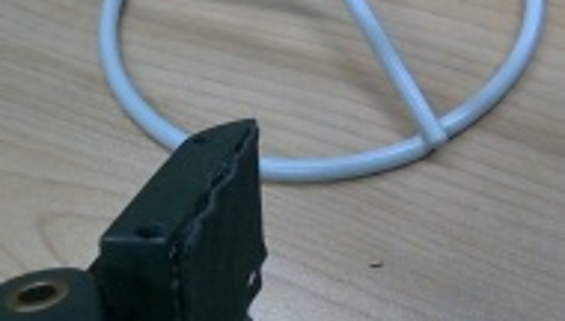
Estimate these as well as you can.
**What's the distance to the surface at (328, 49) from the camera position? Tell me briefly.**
0.191 m or so.

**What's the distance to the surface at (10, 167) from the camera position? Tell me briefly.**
0.185 m or so.

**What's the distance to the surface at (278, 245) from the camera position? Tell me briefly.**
0.159 m or so.

